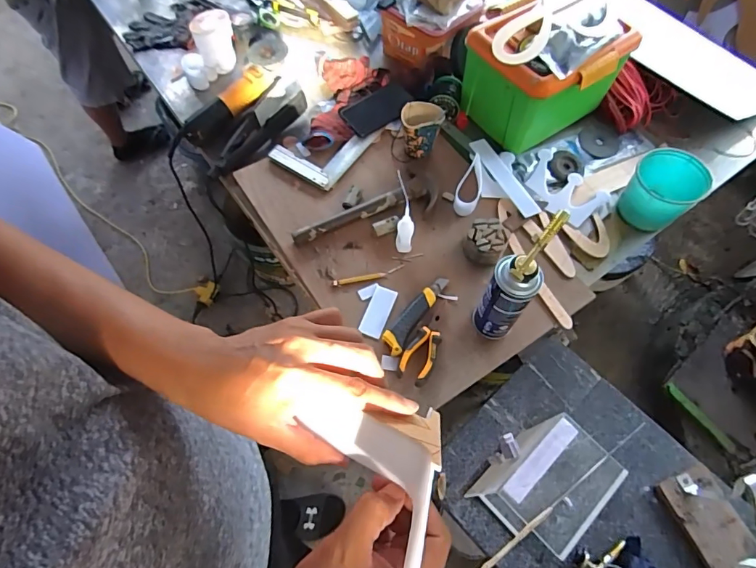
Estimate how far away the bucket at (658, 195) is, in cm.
86.1
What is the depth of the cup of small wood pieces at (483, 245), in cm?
81.7
